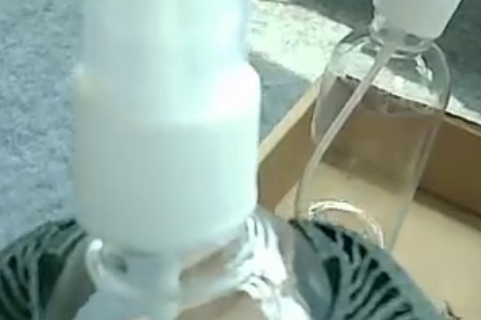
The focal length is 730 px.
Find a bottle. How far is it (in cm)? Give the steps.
Position in the image: (387, 69)
Edge pixels: (346, 37), (449, 75)
Size in the image = √((449 - 346)² + (75 - 37)²) = 110 px
Physical size ≈ 3.5 cm
Distance from the camera = focal length · physical size / size in the image = 730 · 3.5 / 110 = 23.2 cm
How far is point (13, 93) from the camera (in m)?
0.346
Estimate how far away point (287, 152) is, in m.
0.284
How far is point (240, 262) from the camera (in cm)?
10.2
